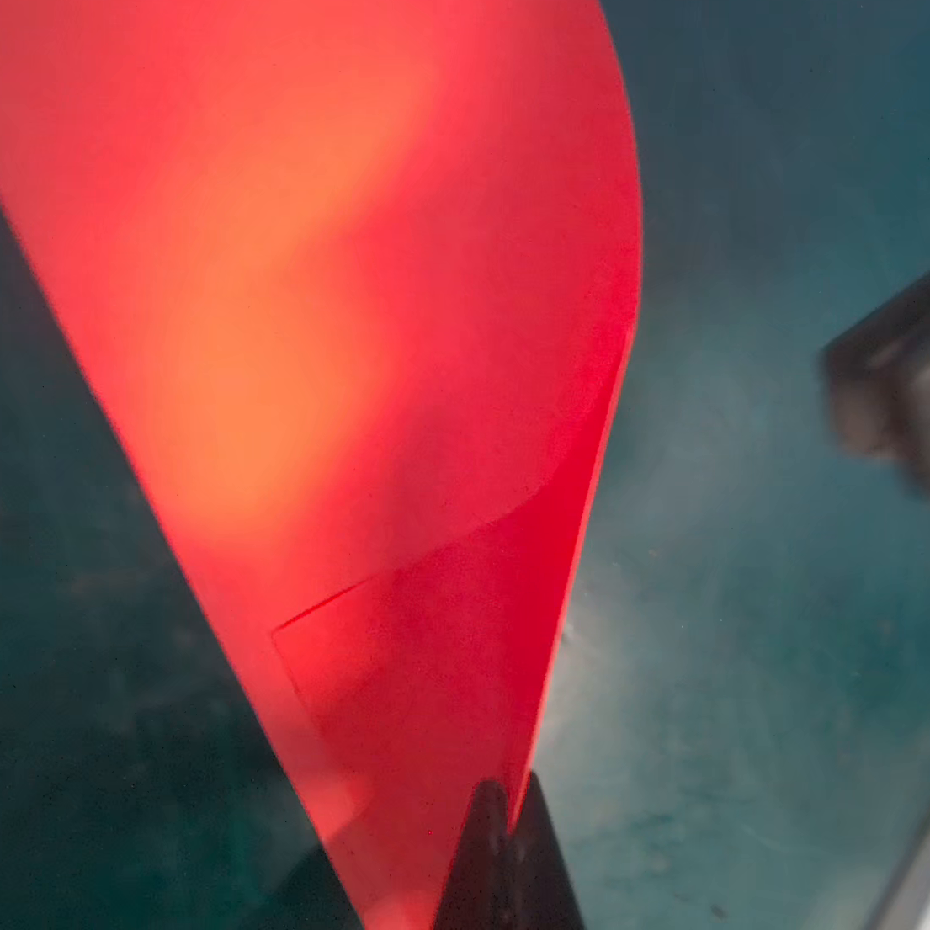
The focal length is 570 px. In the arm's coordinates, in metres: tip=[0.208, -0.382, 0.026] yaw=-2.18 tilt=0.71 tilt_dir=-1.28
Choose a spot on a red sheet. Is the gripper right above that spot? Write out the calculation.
Red sheet: pixel (316, 270)
Going straight down, the gripper lands at: (472, 745)
Gap right in the image ≈ -0.030 m
Gap up in the image ≈ 0.078 m
Image right, in the arm's axes = (cos(yaw), sin(yaw)) = (cos(-2.18), sin(-2.18)) = (-0.572, -0.820)
Image up, in the arm's axes = (-sin(yaw), cos(yaw)) = (0.820, -0.572)
Move = gap right · image right + gap up · image up = -0.030 · (-0.572, -0.820) + 0.078 · (0.820, -0.572) = (0.081, -0.020) m
Target = tip + move = (0.208, -0.382) + (0.081, -0.020) = (0.289, -0.402) m
Length of the move = √(0.081² + (-0.020)²) = 0.083 m
Lined up (within 0.02 m)? 0.083 ≥ 0.02, so no
